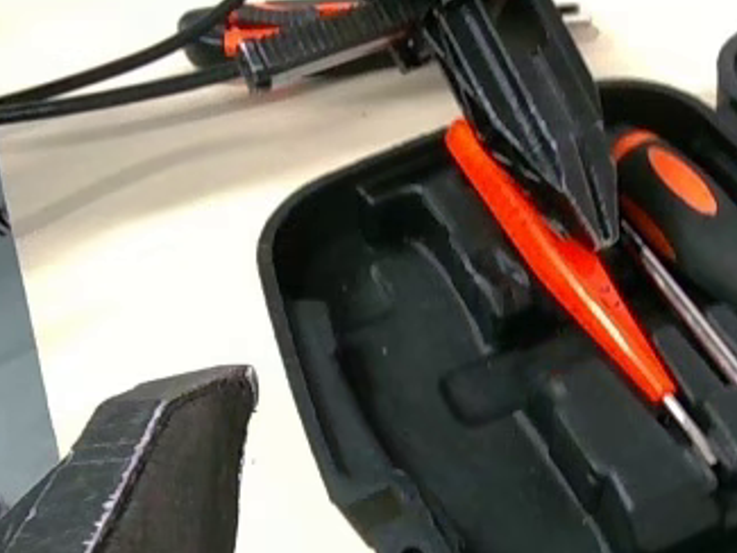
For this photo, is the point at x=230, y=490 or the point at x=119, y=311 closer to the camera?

the point at x=230, y=490

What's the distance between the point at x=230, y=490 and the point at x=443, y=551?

3.7 inches

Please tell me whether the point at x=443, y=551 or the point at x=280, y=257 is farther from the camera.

the point at x=280, y=257

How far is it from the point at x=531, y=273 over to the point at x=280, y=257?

2.6 inches

